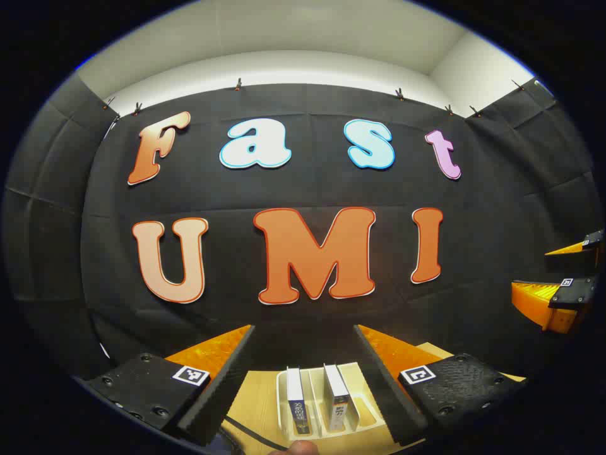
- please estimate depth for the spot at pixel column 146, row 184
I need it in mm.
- 582 mm
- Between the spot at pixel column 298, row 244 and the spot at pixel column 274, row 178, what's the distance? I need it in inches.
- 9.9 in
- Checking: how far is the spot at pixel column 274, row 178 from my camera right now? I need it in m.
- 0.628 m
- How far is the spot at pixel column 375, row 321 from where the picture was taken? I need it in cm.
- 64.4 cm
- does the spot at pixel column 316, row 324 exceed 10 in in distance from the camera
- Yes
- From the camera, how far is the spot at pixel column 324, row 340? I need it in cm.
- 63.0 cm
